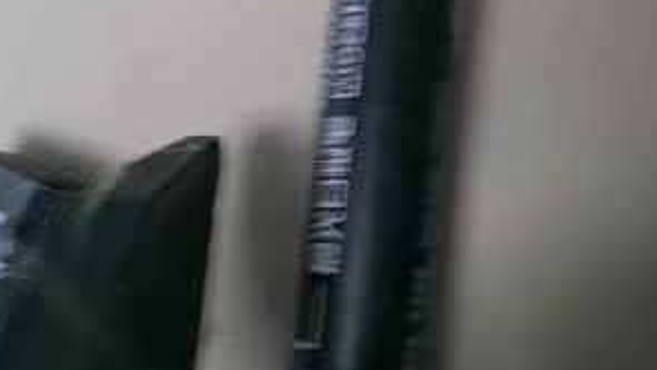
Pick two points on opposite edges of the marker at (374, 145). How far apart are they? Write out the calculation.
Physical span: about 1.8 cm
Endpoints: (316, 138), (449, 154)
Span in pixels = sqrt((449 - 316)^2 + (154 - 138)^2) = 134 px
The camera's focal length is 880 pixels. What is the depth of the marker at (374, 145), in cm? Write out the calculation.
Depth = focal length * physical span / span in pixels = 880 * 1.8 / 134 = 11.8 cm
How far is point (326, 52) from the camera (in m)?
0.13
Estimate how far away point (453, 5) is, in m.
0.12
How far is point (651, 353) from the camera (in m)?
0.12
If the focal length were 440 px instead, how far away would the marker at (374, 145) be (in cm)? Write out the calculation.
Depth = focal length * physical span / span in pixels = 440 * 1.8 / 134 = 5.9 cm
